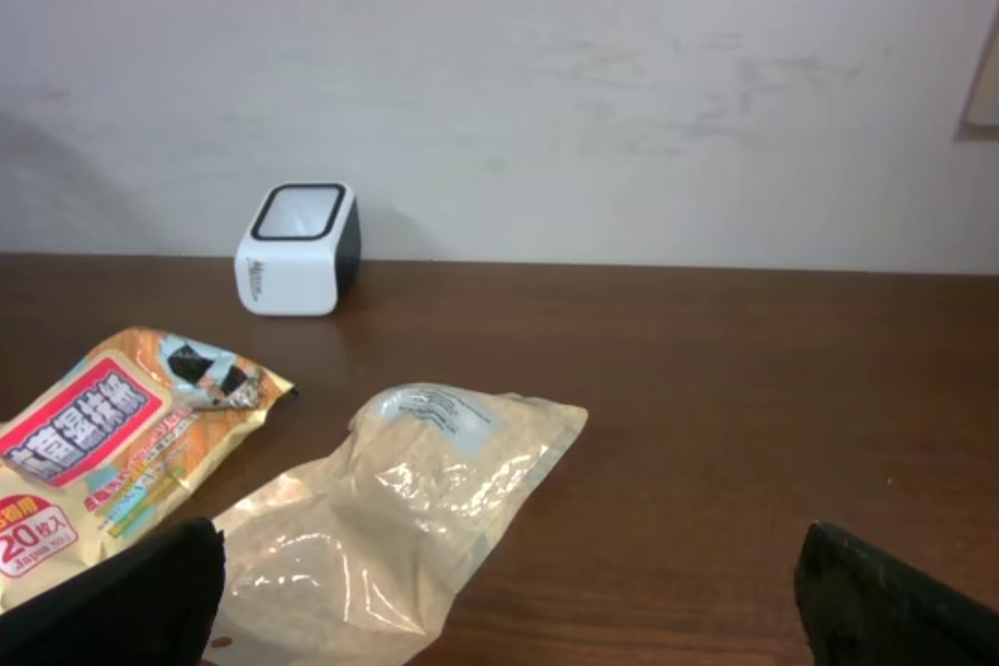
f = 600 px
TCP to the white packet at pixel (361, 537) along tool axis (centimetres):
14.8
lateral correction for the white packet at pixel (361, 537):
left
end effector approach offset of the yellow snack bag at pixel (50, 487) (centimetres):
16.1
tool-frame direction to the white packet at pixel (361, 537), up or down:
down
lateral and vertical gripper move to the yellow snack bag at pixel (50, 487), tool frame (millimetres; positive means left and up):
[226, -121]
